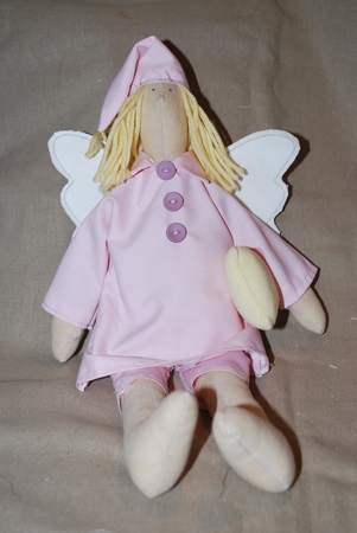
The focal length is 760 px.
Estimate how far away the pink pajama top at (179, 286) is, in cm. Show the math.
Edge pixels: (56, 271), (316, 271)
Actual size ~ 22.0 cm
Size in the image = 316 - 56 = 260 px
Depth = focal length * actual size / size in the image = 760 * 22.0 / 260 = 64.3 cm
